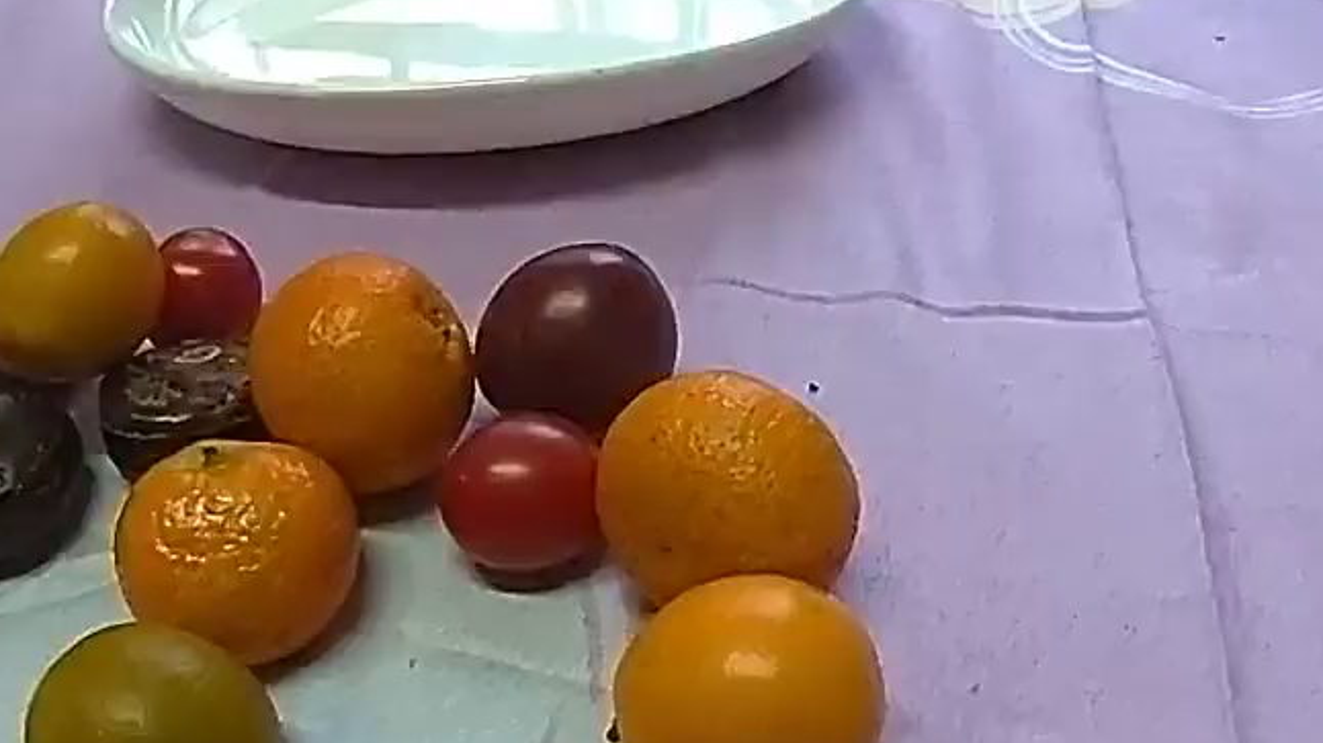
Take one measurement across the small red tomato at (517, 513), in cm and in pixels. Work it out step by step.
Actual size ≈ 2.8 cm
Edges: (513, 417), (521, 578)
Size in pixels = √((521 - 513)² + (578 - 417)²) = 161 px
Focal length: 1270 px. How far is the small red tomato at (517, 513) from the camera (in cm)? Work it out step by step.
Distance = focal length · actual size / size in pixels = 1270 · 2.8 / 161 = 22.1 cm
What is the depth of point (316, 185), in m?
0.33
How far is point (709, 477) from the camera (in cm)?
19.6
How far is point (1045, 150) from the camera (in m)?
0.35
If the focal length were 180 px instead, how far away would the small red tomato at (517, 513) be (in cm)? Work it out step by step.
Distance = focal length · actual size / size in pixels = 180 · 2.8 / 161 = 3.1 cm
